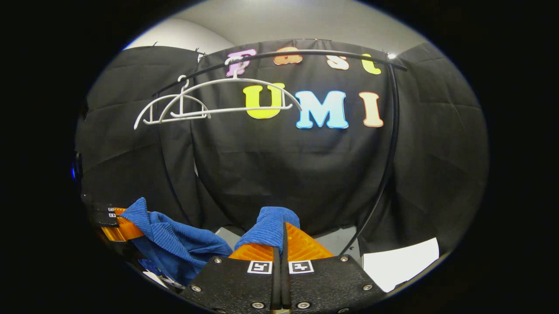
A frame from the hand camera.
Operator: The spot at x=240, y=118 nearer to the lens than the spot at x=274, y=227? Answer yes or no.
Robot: No.
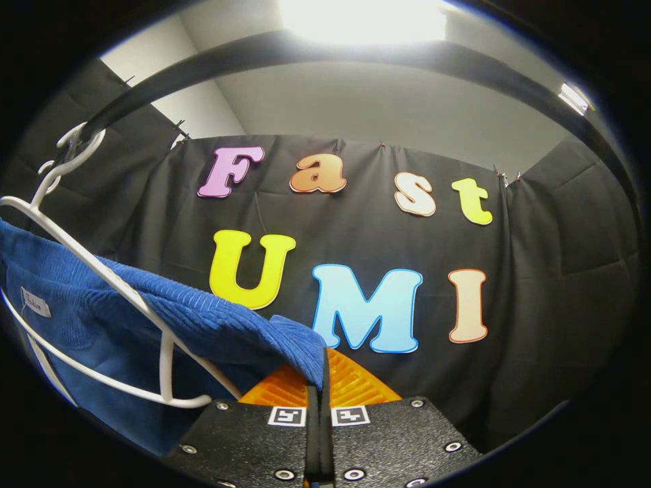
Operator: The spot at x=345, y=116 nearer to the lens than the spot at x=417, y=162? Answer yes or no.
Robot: No.
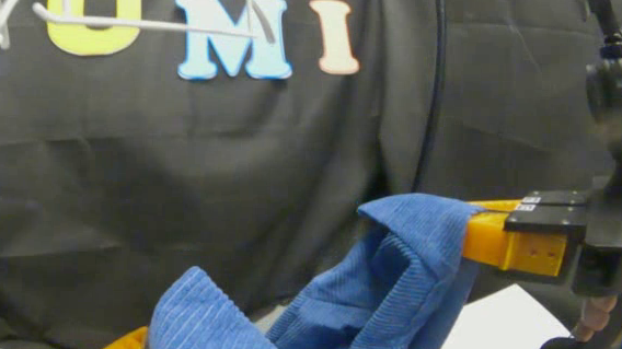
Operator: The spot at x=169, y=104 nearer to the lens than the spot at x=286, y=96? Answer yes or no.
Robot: Yes.
